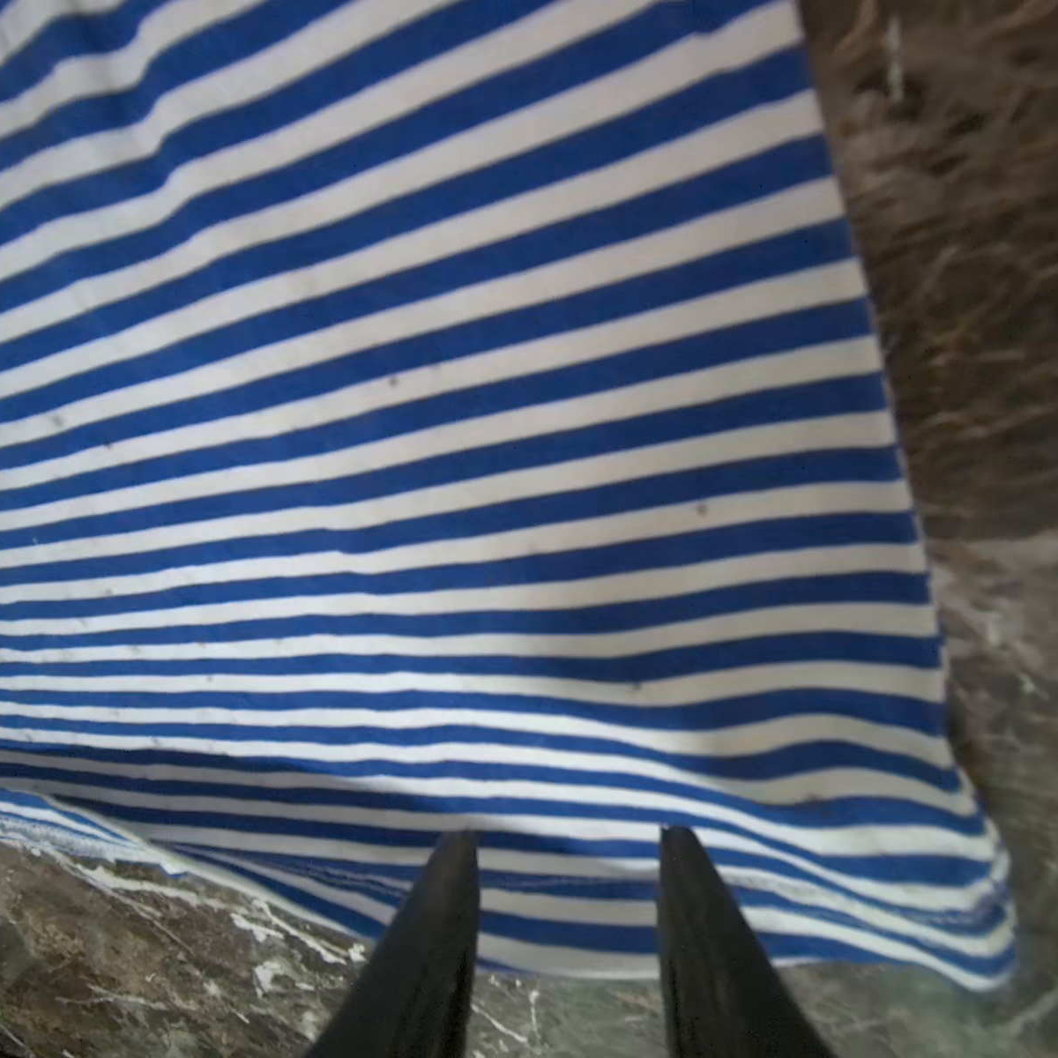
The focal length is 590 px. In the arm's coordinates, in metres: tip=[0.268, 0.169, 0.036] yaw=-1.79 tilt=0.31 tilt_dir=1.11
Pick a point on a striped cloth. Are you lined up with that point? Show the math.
Striped cloth: at (313, 468)
Going straight down, the gripper lands at: (607, 753)
Offset right in the image ≈ -0.058 m
Offset up in the image ≈ 0.050 m
Image right, in the arm's axes = (cos(yaw), sin(yaw)) = (cos(-1.79), sin(-1.79)) = (-0.217, -0.976)
Image up, in the arm's axes = (-sin(yaw), cos(yaw)) = (0.976, -0.217)
Move = offset right × image right + offset up × image up = -0.058 × (-0.217, -0.976) + 0.050 × (0.976, -0.217) = (0.061, 0.046) m
New position = tip + move = (0.268, 0.169) + (0.061, 0.046) = (0.329, 0.215) m
Length of the move = √(0.061² + 0.046²) = 0.076 m
Lined up (within 0.02 m)? 0.076 ≥ 0.02, so no
